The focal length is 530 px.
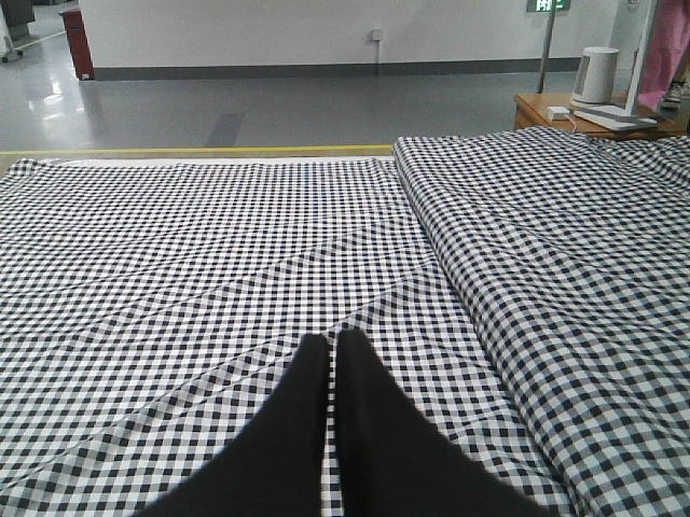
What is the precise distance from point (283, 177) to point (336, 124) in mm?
2375

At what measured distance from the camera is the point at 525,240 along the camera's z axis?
90.3 centimetres

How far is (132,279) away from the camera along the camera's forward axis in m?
0.973

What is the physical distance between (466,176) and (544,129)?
0.383 m

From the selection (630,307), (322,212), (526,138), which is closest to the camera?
(630,307)

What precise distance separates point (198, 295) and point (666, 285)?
2.373 feet

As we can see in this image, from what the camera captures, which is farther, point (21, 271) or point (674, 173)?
point (674, 173)

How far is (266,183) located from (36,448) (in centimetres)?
84.4

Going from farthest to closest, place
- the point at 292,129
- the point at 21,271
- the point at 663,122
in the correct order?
the point at 292,129 → the point at 663,122 → the point at 21,271

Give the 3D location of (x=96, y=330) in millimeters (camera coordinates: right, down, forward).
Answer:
(-372, 149, 843)

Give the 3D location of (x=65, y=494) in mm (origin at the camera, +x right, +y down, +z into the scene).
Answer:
(-294, 285, 588)

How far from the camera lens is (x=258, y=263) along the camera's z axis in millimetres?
1015

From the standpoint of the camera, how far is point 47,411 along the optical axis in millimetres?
696

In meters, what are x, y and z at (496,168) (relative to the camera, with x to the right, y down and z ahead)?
(0.372, -0.153, 1.211)

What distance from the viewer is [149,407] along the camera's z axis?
0.682m

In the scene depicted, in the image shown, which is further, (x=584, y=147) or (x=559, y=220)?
(x=584, y=147)

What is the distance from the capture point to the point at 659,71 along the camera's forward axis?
5.687 ft

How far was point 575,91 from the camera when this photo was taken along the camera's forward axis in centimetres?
195.7

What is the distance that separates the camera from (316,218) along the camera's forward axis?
1178mm

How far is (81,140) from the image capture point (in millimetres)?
3555

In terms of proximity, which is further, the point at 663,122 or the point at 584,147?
the point at 663,122

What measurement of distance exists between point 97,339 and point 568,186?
0.919 m

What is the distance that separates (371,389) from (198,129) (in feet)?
12.259
